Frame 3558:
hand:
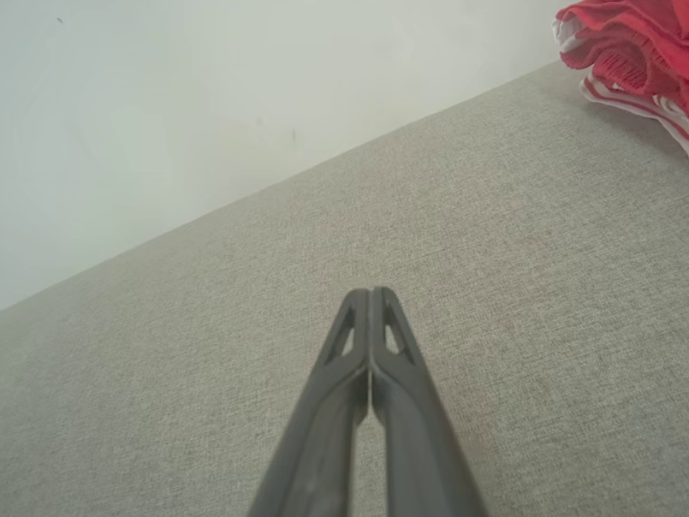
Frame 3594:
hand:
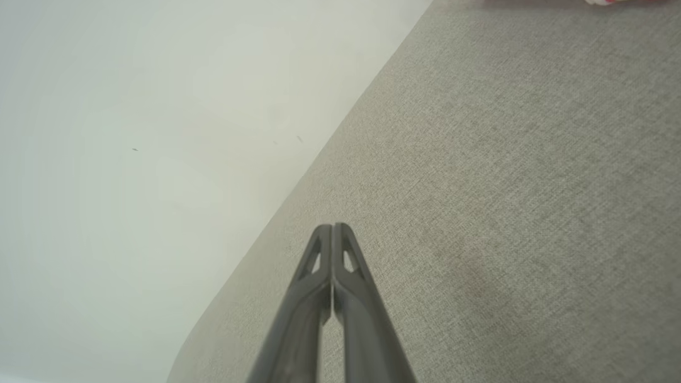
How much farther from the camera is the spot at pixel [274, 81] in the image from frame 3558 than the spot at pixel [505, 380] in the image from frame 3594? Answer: 45.2 centimeters
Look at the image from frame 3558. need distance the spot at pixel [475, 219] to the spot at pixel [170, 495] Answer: around 21.2 centimeters
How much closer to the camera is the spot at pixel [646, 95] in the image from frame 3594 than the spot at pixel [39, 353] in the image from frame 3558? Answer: 21.5 centimeters
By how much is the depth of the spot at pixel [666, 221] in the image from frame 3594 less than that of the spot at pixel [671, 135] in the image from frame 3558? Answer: 10.7 centimeters
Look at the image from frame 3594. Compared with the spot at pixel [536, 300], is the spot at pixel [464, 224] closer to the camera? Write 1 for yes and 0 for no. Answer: 0
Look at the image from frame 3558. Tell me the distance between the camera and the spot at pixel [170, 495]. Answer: around 19.4 centimeters
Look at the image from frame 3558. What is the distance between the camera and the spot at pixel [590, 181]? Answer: around 22.3 centimeters
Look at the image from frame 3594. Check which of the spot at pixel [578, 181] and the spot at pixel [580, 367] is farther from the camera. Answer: the spot at pixel [578, 181]
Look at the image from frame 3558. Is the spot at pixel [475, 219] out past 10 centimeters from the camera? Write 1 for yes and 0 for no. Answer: 1
